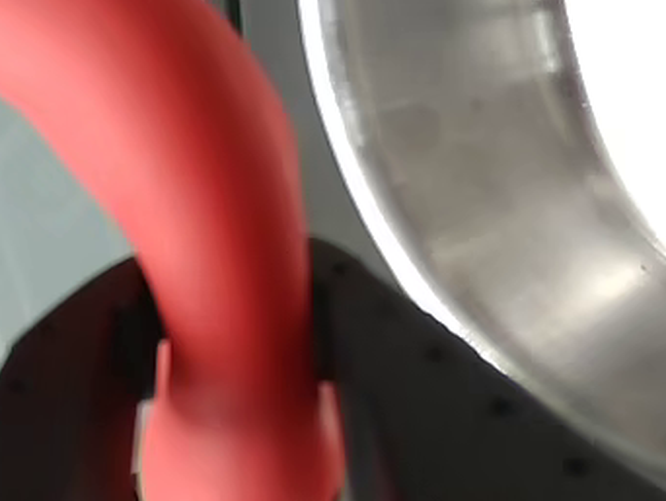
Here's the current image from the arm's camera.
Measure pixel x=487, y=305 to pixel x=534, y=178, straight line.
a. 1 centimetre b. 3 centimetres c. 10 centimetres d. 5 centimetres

d

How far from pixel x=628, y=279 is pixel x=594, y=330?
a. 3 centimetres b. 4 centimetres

a

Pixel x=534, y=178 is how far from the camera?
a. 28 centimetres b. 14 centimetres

a

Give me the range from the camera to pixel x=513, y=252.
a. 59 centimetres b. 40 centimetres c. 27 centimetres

c

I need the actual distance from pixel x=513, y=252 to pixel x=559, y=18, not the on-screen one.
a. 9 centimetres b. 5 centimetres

a

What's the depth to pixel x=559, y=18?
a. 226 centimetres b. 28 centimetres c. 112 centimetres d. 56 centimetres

b

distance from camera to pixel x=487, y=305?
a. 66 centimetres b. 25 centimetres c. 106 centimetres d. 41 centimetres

b

